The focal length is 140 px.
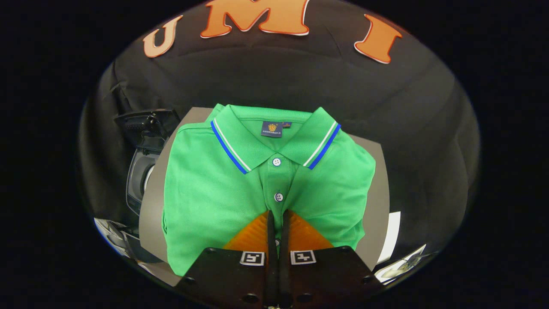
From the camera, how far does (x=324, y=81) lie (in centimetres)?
47.7

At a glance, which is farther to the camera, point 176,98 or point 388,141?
point 388,141

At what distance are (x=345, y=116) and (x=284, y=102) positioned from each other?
334 mm

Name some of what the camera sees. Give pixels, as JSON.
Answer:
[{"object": "small washing machine", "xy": [140, 177]}, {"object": "folded green polo shirt", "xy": [214, 192]}, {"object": "grey table", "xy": [376, 201]}]

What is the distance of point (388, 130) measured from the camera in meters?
0.653

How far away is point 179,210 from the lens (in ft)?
0.431

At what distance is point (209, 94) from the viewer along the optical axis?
584mm

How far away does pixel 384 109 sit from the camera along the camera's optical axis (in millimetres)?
524

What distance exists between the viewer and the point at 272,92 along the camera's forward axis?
22.31 inches

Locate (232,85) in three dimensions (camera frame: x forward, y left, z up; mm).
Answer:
(536, 213, 381)

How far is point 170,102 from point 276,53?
751 mm

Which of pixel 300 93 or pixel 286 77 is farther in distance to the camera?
pixel 300 93

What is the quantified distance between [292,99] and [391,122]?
0.614 metres

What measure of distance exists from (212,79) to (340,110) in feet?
2.138

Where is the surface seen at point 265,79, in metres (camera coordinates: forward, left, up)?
(0.501, 0.055, 0.379)

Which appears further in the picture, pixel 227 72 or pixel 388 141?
pixel 388 141

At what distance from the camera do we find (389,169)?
0.881m

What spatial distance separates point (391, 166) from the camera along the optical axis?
867 millimetres
